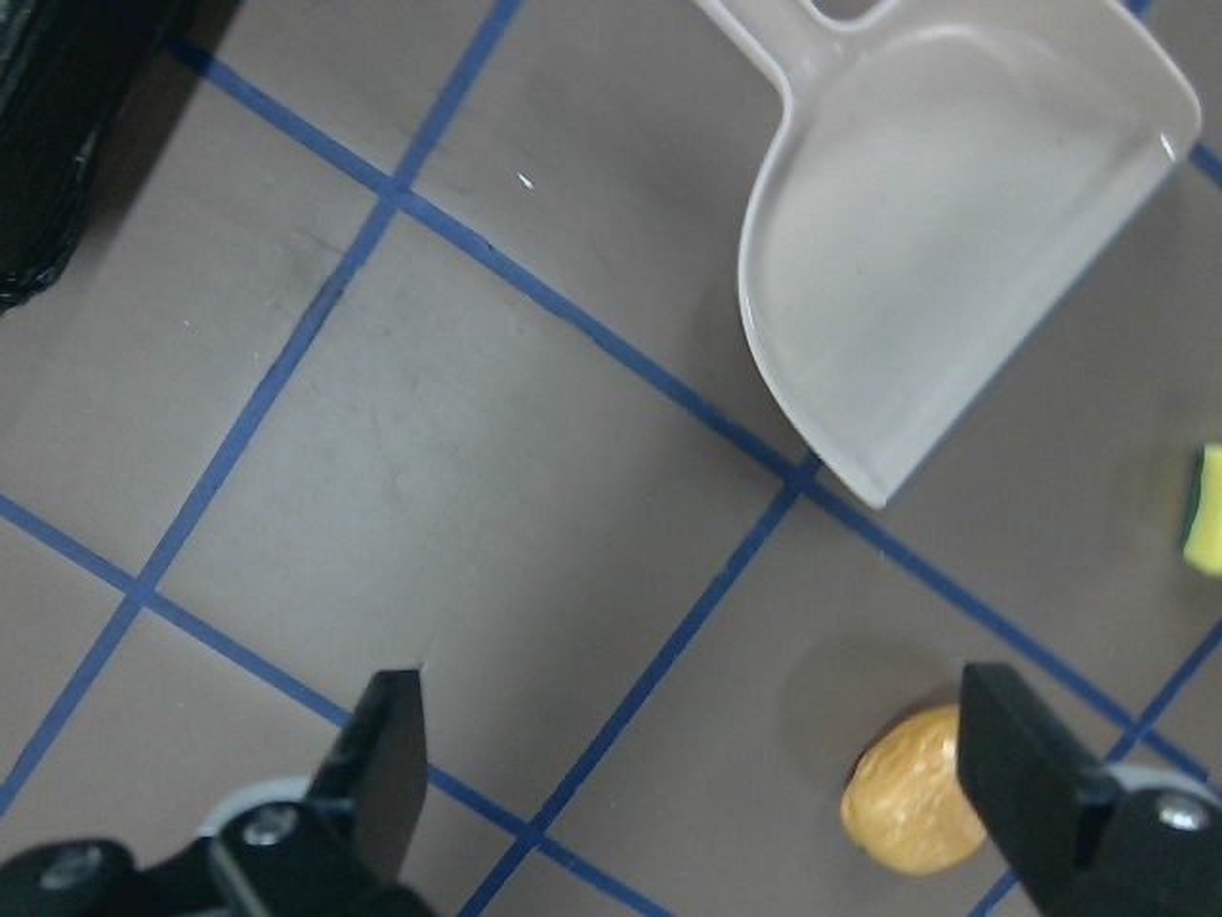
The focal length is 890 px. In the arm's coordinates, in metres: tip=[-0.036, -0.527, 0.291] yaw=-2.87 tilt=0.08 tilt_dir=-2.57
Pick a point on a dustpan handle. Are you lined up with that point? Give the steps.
Dustpan handle: pixel (787, 37)
Where the gripper would land: (617, 428)
Gap right in the picture ~ 0.082 m
Gap up in the picture ~ 0.182 m
Picture right, in the arm's axes = (cos(yaw), sin(yaw)) = (cos(-2.87), sin(-2.87)) = (-0.963, -0.268)
Picture up, in the arm's axes = (-sin(yaw), cos(yaw)) = (0.268, -0.963)
Move = gap right * picture right + gap up * picture up = 0.082 * (-0.963, -0.268) + 0.182 * (0.268, -0.963) = (-0.030, -0.197) m
Target = tip + move = (-0.036, -0.527) + (-0.030, -0.197) = (-0.066, -0.724) m
Distance to move = sqrt((-0.030)**2 + (-0.197)**2) = 0.199 m
Lined up (within 0.02 m)? 0.199 >= 0.02, so no
